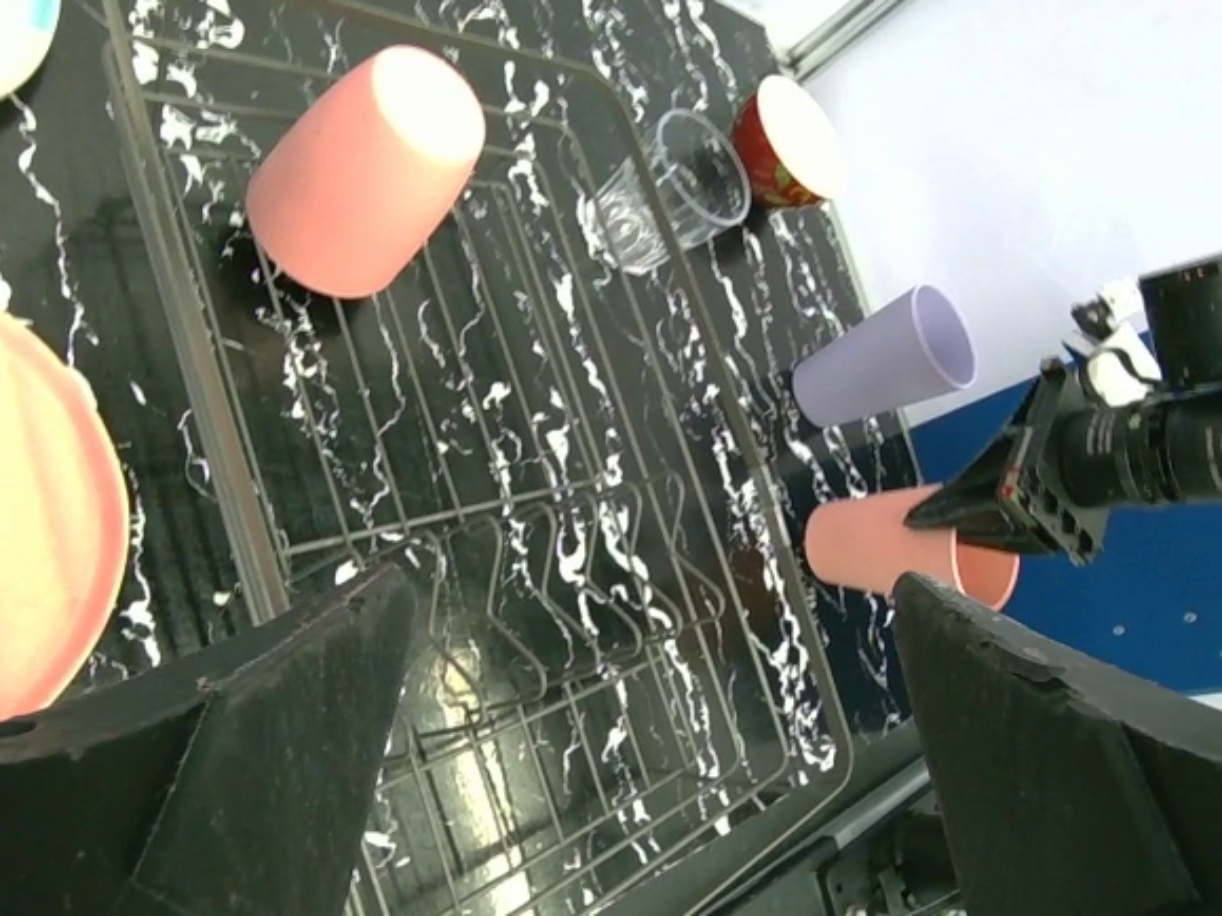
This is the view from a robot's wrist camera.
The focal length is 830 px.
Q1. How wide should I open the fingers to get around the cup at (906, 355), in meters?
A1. About 0.072 meters across.

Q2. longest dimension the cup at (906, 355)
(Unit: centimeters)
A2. Roughly 14.7 centimeters.

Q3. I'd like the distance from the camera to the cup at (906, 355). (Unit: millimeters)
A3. 605 millimeters, roughly.

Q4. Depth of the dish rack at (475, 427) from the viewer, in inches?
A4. Maybe 18.3 inches.

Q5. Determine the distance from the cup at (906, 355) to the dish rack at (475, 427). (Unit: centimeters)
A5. roughly 32.3 centimeters

